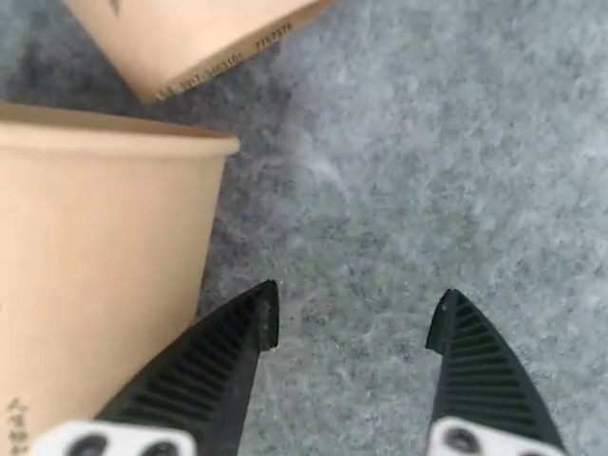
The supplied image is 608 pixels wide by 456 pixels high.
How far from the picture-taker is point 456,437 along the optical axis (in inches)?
2.97

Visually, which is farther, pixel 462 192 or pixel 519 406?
pixel 462 192

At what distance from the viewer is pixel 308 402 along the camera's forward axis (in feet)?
0.47

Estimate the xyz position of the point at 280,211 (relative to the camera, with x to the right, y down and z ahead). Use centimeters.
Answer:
(-1.0, -0.5, 13.3)

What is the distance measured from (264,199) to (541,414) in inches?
3.49

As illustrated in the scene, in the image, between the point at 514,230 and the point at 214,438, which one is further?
the point at 514,230

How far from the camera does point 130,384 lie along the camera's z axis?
8.5 centimetres

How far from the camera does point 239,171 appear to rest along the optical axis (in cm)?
12.9

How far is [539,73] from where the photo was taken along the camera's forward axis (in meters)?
0.14

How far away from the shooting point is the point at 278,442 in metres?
0.14

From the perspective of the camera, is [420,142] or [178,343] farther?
[420,142]

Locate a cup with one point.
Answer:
(96,257)

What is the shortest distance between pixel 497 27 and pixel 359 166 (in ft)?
0.20

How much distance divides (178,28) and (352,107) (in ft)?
0.22

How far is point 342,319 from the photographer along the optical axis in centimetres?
14.1

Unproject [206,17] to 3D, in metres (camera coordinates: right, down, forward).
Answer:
(-0.018, -0.036, 0.074)

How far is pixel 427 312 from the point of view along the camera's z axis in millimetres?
146

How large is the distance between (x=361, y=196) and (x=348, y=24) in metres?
0.05
